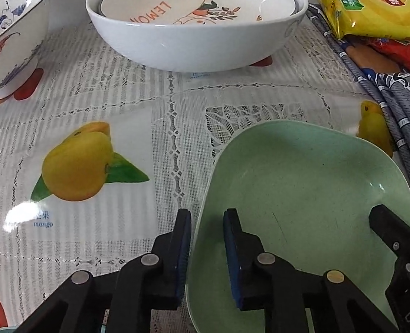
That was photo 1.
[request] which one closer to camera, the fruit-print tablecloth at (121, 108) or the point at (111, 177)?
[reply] The point at (111, 177).
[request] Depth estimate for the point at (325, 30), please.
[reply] Approximately 0.229 m.
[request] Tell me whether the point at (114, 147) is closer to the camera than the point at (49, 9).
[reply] Yes.
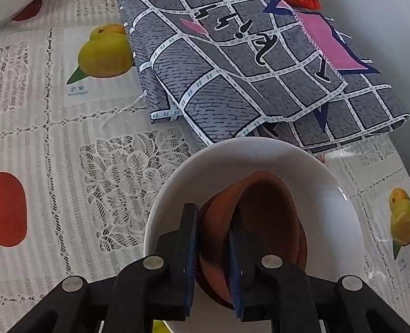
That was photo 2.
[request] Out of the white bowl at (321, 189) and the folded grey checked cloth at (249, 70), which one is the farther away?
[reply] The folded grey checked cloth.
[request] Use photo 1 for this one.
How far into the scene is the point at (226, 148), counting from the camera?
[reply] Approximately 0.122 m.
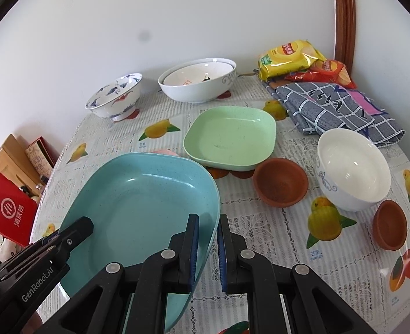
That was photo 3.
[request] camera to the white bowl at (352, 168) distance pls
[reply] Approximately 0.199 m.
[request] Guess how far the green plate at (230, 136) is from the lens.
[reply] Approximately 0.312 m.
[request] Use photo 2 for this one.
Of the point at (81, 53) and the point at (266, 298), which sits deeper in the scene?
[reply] The point at (81, 53).
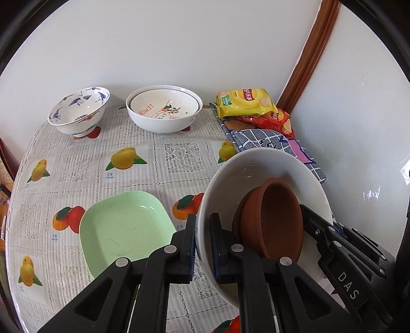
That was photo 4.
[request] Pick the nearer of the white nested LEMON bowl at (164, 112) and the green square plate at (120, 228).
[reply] The green square plate.
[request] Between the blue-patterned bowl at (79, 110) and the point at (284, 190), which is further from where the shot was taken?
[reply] The blue-patterned bowl at (79, 110).
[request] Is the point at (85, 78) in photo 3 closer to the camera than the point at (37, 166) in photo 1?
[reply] No.
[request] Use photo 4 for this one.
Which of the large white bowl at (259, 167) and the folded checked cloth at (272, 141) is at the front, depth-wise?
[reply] The large white bowl.
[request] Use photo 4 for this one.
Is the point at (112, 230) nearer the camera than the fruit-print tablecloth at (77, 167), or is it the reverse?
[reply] The point at (112, 230).
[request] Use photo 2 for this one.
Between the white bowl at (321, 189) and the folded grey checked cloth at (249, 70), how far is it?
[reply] Approximately 0.110 m.
